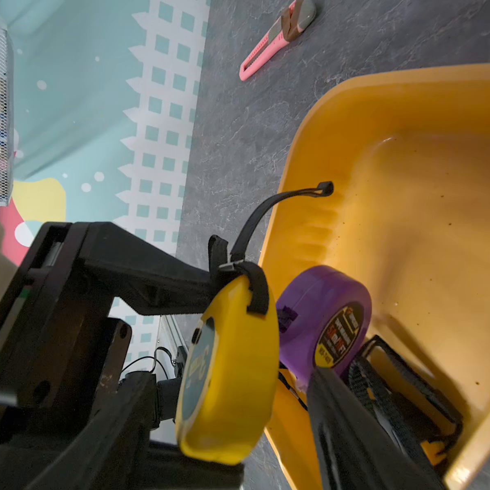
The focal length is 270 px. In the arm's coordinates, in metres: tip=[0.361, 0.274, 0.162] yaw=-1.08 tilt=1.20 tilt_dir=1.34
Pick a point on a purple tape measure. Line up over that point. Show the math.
Purple tape measure: at (324, 305)
Where the gripper would land: (458, 357)
Offset right in the picture: about -0.029 m
Offset up in the picture: about 0.028 m
Picture right, in the arm's axes = (cos(yaw), sin(yaw)) = (cos(-1.08), sin(-1.08)) = (0.471, -0.882)
Picture up, in the arm's axes = (-sin(yaw), cos(yaw)) = (0.882, 0.471)
Move = offset right * picture right + offset up * picture up = -0.029 * (0.471, -0.882) + 0.028 * (0.882, 0.471) = (0.011, 0.039) m
New position = tip + move = (0.361, 0.274) + (0.011, 0.039) = (0.372, 0.313) m
Length of the move = sqrt(0.011^2 + 0.039^2) = 0.041 m
Lined up to begin with (within 0.02 m)? 0.041 >= 0.02, so no
